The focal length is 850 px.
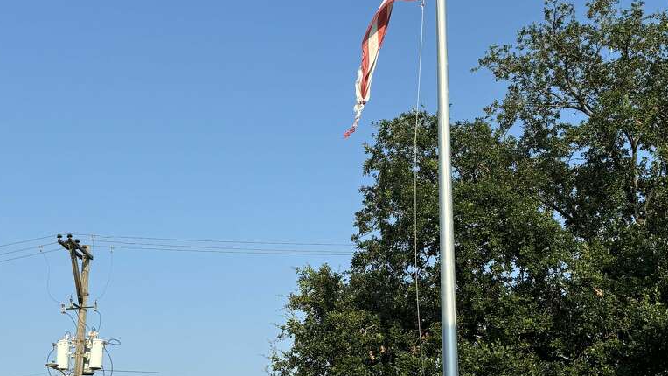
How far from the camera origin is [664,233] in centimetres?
2399

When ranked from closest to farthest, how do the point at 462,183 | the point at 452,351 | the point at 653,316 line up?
the point at 452,351 < the point at 653,316 < the point at 462,183

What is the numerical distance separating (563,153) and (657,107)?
10.5ft

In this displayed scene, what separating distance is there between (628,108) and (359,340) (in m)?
10.5

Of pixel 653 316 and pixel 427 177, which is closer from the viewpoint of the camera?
pixel 653 316

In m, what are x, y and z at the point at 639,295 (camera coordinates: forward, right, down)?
(22.83, 8.18, 2.86)

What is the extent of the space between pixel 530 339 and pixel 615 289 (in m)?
2.68

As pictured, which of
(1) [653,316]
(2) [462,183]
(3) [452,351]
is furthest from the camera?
(2) [462,183]

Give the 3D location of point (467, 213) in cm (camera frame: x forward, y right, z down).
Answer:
(2372, 371, 72)

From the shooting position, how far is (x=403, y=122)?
28.6 metres

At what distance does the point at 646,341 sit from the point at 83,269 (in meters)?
19.3

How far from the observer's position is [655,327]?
67.5ft

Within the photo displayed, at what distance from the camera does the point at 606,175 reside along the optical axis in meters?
26.5

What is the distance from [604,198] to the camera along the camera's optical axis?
87.8ft

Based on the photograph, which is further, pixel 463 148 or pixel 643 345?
pixel 463 148

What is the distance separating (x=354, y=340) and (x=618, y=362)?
7709 millimetres

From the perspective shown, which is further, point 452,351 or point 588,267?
point 588,267

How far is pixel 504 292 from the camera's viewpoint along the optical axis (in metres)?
23.1

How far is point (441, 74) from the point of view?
1159cm

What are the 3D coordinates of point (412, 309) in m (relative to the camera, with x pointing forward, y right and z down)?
(26.06, 2.39, 3.69)

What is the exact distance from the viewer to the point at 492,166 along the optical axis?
86.8ft

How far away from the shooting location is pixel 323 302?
92.6ft

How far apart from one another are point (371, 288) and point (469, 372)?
606cm
